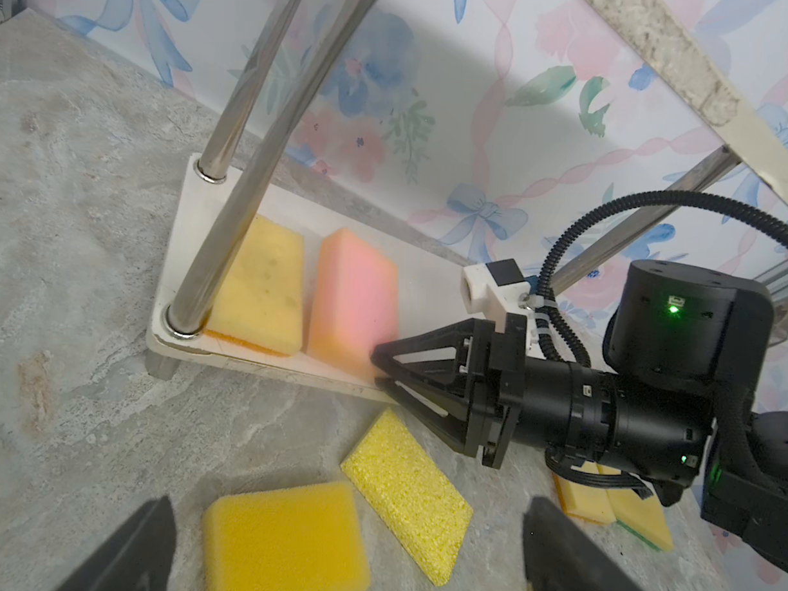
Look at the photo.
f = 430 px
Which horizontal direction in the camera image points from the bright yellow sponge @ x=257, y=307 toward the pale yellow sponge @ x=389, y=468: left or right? Right
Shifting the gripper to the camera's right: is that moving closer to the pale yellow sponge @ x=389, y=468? Yes
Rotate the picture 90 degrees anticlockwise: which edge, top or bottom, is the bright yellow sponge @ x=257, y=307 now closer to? Bottom
